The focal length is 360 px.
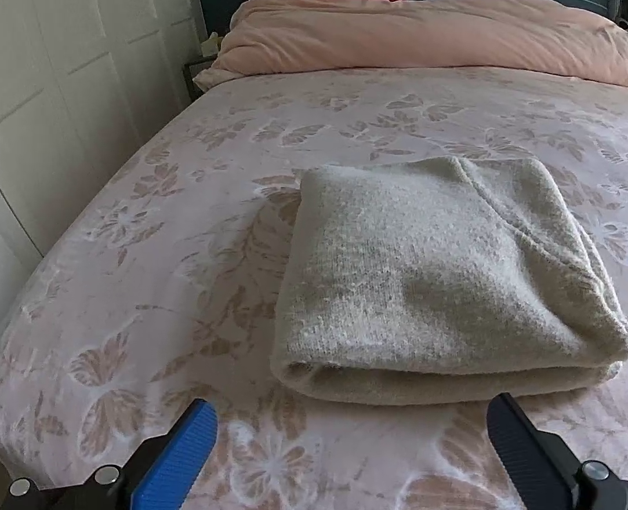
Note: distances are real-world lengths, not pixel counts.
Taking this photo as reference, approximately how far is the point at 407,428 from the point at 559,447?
5.97 inches

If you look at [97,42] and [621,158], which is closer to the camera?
[621,158]

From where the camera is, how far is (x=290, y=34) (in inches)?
34.34

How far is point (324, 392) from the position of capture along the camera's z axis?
0.214 metres

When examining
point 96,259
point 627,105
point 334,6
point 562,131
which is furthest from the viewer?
point 334,6

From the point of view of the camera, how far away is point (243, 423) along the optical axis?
221 mm

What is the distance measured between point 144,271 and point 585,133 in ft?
2.441

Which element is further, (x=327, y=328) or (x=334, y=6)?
(x=334, y=6)

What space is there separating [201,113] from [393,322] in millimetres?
714

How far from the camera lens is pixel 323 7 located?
97.4 cm

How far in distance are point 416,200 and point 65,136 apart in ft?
4.192

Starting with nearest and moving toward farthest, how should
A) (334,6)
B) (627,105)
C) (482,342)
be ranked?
(482,342)
(627,105)
(334,6)

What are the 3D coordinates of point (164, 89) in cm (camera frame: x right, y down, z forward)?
(-75.9, -84.3, 154.7)

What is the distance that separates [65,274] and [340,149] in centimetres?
41.4

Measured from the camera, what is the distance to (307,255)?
240 mm

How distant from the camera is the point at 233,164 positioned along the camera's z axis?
505mm

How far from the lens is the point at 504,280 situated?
20.3 centimetres

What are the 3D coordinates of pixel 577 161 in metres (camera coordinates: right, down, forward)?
(0.393, -0.157, 0.422)

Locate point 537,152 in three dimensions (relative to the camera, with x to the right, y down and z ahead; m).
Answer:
(0.329, -0.166, 0.447)

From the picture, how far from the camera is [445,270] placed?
0.211m

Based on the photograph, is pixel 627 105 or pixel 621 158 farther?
pixel 627 105

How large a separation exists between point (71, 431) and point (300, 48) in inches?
38.26

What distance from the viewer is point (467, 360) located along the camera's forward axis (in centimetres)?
18.9
